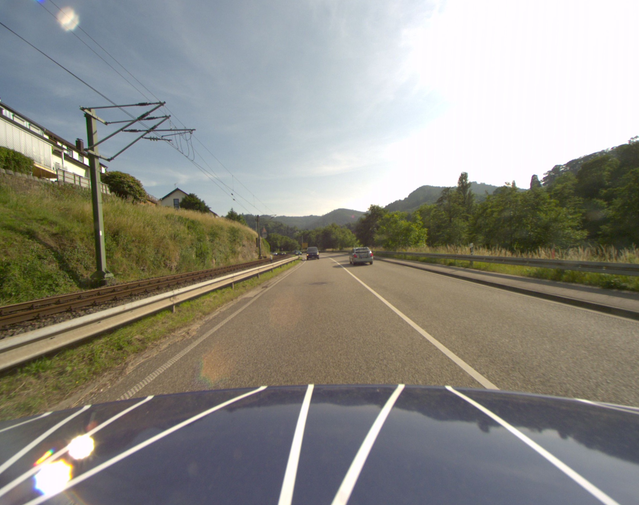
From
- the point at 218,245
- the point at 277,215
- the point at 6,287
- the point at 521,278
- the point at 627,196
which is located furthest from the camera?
the point at 627,196

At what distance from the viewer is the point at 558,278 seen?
8916 millimetres

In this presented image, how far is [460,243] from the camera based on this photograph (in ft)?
155

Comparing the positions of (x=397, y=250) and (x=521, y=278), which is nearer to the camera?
(x=521, y=278)

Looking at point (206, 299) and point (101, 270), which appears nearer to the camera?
point (206, 299)

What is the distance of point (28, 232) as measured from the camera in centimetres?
1023

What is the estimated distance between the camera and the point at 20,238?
977 cm

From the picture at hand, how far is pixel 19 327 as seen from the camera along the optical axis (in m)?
4.70

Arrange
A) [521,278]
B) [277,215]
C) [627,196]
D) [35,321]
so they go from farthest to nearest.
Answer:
[627,196]
[277,215]
[521,278]
[35,321]

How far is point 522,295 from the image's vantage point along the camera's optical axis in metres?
8.01

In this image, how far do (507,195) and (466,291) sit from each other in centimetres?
3168

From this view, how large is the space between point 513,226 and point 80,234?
134ft

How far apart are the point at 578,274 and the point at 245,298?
10440mm

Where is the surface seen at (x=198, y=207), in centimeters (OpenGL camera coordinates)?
(-2188, 804, -4743)

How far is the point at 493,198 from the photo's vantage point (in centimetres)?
4016

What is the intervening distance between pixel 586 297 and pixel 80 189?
30877mm

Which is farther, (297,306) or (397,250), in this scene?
(397,250)

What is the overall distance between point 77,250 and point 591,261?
1884cm

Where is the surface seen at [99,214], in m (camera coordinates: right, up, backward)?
(-9.46, 1.63, -11.16)

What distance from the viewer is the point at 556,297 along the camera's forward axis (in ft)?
23.4

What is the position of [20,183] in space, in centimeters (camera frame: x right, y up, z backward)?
(-1893, 437, -1629)

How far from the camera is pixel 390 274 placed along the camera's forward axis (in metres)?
15.3

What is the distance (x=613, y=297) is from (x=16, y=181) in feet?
92.3
